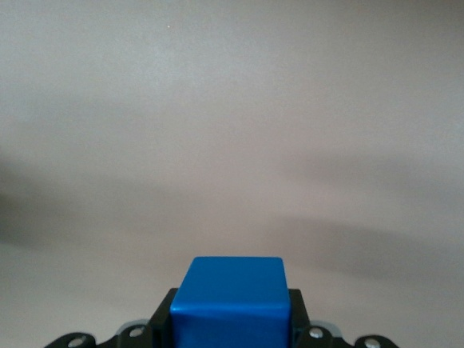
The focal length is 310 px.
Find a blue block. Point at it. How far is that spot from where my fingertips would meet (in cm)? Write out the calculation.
Where the fingertips would meet: pixel (237, 305), depth ≈ 16.4 cm
Blue block: pixel (232, 304), depth ≈ 12.7 cm
Forward = object depth - fingertip depth = 12.7 - 16.4 = -3.7 cm
Right of the fingertips ≈ 0.0 cm
Down from the fingertips ≈ -1.4 cm
Distance = √(forward² + right² + down²) = √((-3.7)² + 0.0² + (-1.4)²) = 4.0 cm
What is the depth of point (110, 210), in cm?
37.8
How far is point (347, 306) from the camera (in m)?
0.377
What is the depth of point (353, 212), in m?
0.345
